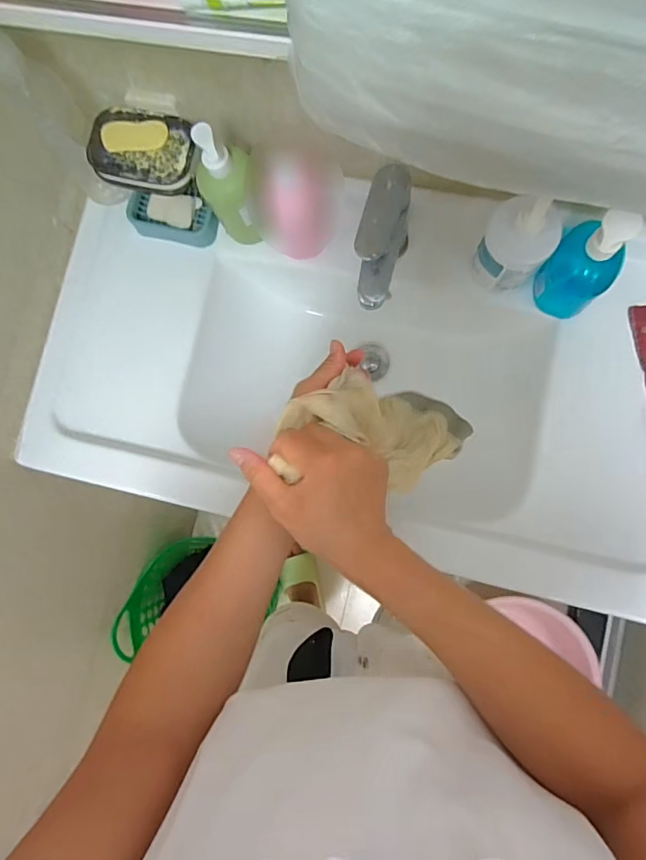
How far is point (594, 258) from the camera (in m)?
0.510
